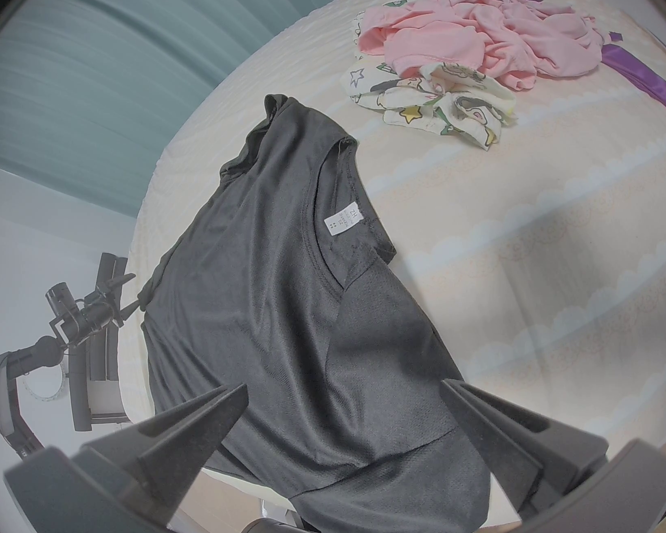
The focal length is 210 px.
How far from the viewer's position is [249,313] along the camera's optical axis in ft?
0.677

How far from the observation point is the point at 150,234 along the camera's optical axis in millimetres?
561

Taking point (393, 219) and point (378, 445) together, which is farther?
point (393, 219)

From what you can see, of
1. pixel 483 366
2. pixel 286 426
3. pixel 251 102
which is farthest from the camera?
pixel 251 102

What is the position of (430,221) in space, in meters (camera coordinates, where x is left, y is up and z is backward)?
(-0.072, 0.034, -0.146)

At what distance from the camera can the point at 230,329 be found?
0.219 m

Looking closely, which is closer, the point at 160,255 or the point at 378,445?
the point at 378,445

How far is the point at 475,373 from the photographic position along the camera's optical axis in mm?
106

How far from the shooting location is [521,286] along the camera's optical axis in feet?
0.344

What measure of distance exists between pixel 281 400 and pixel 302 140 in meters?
0.278

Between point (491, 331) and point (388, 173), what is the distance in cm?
14.6

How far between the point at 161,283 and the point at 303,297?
382mm

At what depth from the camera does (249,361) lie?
0.633ft

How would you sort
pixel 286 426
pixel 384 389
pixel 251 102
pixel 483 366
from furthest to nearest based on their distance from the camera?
1. pixel 251 102
2. pixel 286 426
3. pixel 384 389
4. pixel 483 366

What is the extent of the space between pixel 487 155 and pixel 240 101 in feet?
1.955

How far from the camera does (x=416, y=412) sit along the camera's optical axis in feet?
0.363

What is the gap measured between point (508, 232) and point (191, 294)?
386 millimetres

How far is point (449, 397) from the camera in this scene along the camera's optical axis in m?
0.073

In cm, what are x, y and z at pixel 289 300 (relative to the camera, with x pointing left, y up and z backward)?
(3.8, -2.9, -17.8)

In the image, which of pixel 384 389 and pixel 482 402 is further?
pixel 384 389

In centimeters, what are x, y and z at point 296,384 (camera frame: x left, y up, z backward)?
(3.0, -9.3, -15.3)

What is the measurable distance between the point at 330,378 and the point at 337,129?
0.235 m

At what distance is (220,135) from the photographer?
43.1 cm
